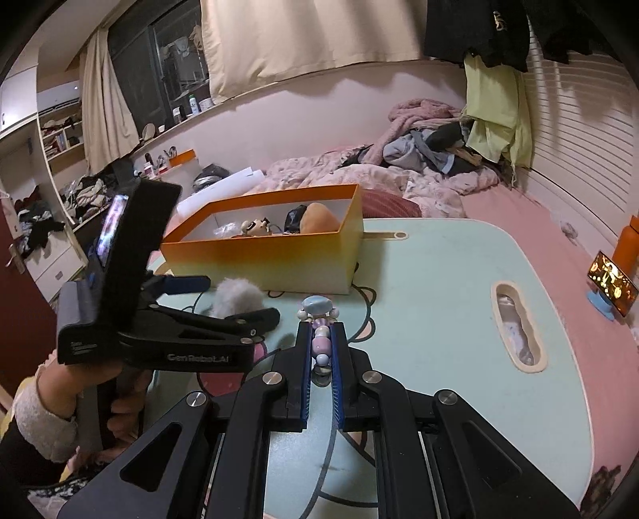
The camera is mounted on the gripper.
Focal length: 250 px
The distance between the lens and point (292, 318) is 214 millimetres.
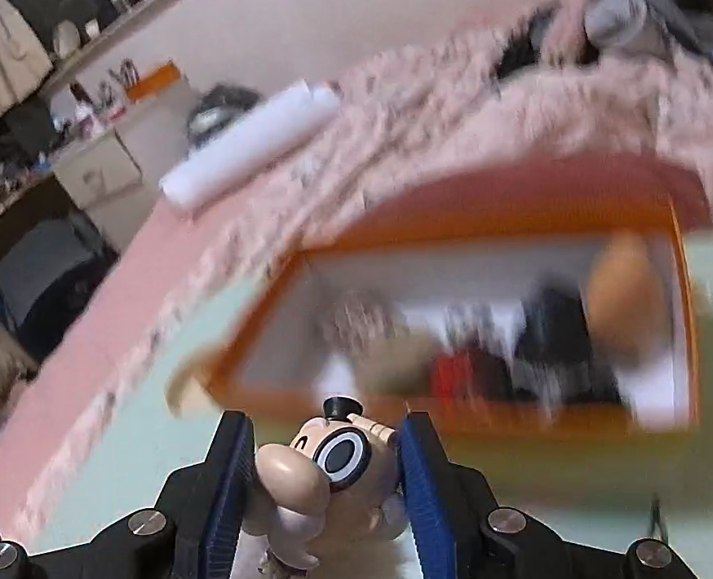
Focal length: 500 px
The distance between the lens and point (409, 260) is 299 millimetres.
